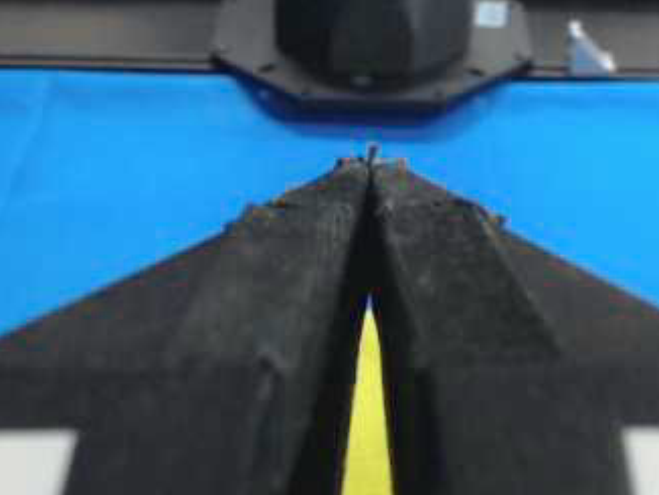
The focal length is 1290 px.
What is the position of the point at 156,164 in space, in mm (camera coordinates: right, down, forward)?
(-104, -50, 772)

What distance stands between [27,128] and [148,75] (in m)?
0.10

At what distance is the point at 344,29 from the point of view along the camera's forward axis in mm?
811

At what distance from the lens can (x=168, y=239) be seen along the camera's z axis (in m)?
0.71

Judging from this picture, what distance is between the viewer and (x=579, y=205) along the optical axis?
2.371ft

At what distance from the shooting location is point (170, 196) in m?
0.74

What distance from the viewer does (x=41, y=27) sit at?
94.9cm

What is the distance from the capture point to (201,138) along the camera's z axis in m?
0.80

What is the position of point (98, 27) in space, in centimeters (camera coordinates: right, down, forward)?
(-17.2, -16.3, 94.8)

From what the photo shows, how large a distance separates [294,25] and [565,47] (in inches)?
7.94

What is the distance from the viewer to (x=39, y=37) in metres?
0.93

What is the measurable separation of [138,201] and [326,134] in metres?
0.13

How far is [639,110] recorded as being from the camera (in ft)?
2.68

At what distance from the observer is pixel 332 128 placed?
80.7 cm

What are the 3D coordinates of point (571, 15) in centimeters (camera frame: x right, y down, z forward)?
(18.3, -17.6, 96.2)
